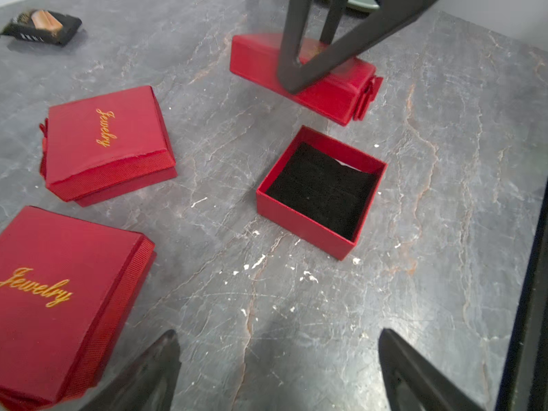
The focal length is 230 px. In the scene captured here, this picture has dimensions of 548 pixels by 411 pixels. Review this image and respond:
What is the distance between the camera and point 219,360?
149mm

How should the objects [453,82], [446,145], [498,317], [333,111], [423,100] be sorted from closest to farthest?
[333,111] → [498,317] → [446,145] → [423,100] → [453,82]

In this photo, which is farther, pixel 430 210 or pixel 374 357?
pixel 430 210

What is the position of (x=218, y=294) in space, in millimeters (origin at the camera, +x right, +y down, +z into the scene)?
(-40, 61, 169)

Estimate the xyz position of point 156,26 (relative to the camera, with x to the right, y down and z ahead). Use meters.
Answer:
(-0.172, -0.245, 0.342)

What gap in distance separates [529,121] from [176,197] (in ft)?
1.36

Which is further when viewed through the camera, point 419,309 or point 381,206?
point 381,206

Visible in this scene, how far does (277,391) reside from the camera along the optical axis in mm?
142

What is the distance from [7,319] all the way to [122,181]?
10.2 centimetres

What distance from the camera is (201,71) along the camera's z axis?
0.966 ft

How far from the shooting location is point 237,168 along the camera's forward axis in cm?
22.5

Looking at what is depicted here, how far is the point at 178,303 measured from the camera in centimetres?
16.5

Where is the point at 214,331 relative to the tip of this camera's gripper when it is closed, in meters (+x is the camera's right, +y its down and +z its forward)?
(-0.042, 0.029, 0.062)

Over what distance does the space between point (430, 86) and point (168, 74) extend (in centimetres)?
33.8

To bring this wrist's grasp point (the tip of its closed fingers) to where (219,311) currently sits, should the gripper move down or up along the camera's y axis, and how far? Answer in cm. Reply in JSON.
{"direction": "down", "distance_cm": 1.9}

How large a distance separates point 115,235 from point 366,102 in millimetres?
179

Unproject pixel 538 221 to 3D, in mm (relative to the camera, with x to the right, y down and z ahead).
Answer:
(246, 14, 209)

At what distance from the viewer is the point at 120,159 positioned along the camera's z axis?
0.18 m

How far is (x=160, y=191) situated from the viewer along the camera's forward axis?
208 mm

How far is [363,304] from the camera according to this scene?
0.17 m

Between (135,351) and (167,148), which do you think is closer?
(135,351)

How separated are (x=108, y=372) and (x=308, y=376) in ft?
0.41

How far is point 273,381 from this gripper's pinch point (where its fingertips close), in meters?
0.07

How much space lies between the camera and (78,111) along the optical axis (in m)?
0.20

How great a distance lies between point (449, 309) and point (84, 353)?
0.24m

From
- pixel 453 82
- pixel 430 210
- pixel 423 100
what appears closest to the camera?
pixel 430 210

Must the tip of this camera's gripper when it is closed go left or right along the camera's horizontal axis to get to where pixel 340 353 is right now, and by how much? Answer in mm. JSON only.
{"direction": "right", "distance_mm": 43}
